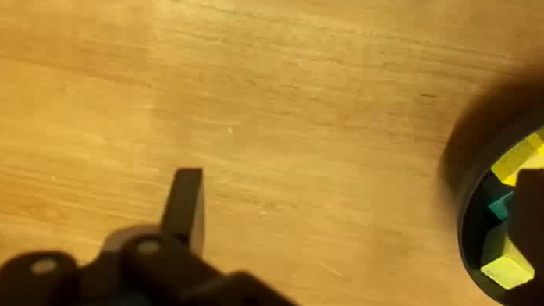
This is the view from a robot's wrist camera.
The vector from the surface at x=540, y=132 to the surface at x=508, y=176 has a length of 35mm.
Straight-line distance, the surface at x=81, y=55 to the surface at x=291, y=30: 147mm.
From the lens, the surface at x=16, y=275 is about 102mm away.
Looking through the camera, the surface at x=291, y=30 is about 384mm away.
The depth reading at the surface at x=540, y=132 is 371mm.
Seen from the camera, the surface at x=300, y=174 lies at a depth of 439mm.
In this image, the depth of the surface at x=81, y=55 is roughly 397mm.
